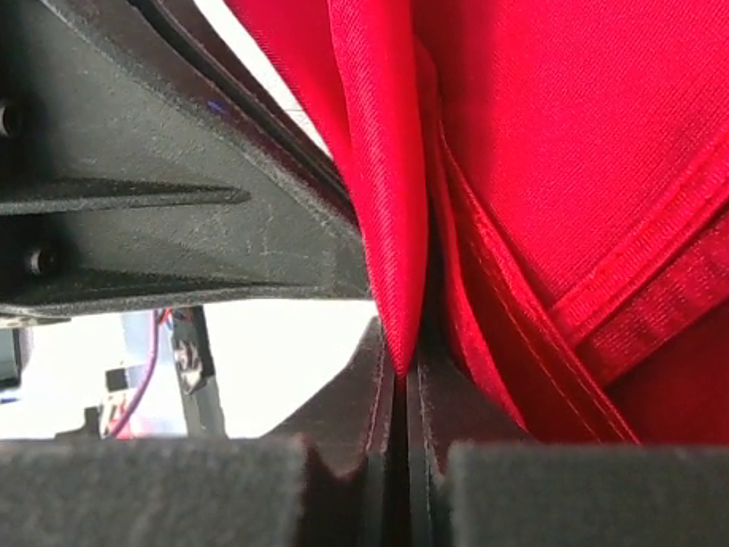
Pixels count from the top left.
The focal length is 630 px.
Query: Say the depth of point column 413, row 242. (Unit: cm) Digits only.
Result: 11.1
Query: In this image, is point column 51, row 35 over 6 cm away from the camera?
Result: Yep
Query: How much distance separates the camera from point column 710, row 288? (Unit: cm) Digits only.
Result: 8.7
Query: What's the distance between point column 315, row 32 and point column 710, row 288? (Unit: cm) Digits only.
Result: 9.6
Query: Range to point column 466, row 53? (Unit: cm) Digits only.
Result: 12.2
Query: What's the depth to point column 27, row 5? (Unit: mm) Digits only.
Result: 114
